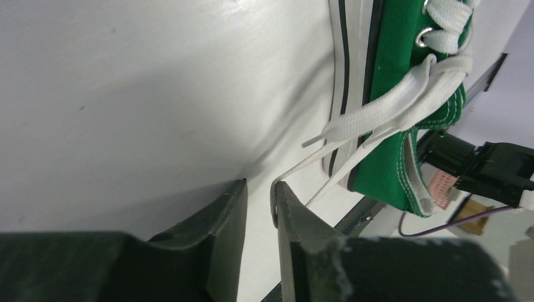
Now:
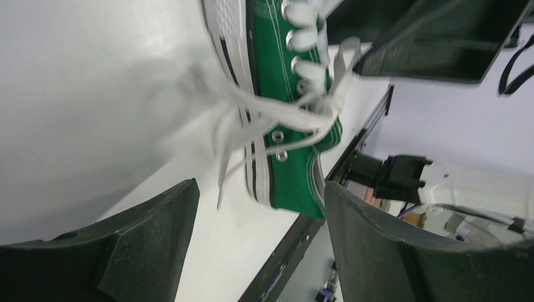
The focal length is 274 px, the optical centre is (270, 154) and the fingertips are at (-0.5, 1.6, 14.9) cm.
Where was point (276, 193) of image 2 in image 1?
[358, 176]
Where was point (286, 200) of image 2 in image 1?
[369, 186]
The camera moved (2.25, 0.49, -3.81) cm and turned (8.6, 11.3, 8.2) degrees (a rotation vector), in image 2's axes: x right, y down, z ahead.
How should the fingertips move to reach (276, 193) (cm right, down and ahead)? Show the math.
In image 1: (358, 176)
Lens distortion: small
Without the rotation = (358, 176) rotated by (-8.6, -11.3, -8.2) degrees = (308, 207)
Disparity in x = 308 - 276 = 32 px
Pixels from centre = 308 - 270 = 38 px
Depth = (focal length × move right - pixels from centre × move ahead) / disparity = (274 × 2.25 - 38 × (-3.81)) / 32 = (616.5 - (-144.78)) / 32 = 761.28 / 32 = 23.8 cm
Right of the camera = (x - centre x) × depth / focal length = (276 - 270) × 23.8 / 274 = 0.5 cm
Down from the camera = (y - centre y) × depth / focal length = (193 - 154) × 23.8 / 274 = 3.4 cm
Offset = (right, down, depth) - fingertips = (0.5, 3.4, 23.8) - (-0.5, 1.6, 14.9) = (1.0, 1.8, 8.9) cm
Is that point where the fingertips would close? no
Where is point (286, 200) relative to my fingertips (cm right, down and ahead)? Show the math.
In image 1: (369, 186)
Lens distortion: small
Without the rotation = (369, 186) rotated by (-8.6, -11.3, -8.2) degrees = (319, 215)
Disparity in x = 319 - 286 = 33 px
Pixels from centre = 319 - 270 = 49 px
Depth = (focal length × move right - pixels from centre × move ahead) / disparity = (274 × 2.25 - 49 × (-3.81)) / 33 = (616.5 - (-186.69)) / 33 = 803.19 / 33 = 24.3 cm
Right of the camera = (x - centre x) × depth / focal length = (286 - 270) × 24.3 / 274 = 1.4 cm
Down from the camera = (y - centre y) × depth / focal length = (200 - 154) × 24.3 / 274 = 4.1 cm
Offset = (right, down, depth) - fingertips = (1.4, 4.1, 24.3) - (-0.5, 1.6, 14.9) = (1.9, 2.5, 9.4) cm
Is that point where the fingertips would close? no
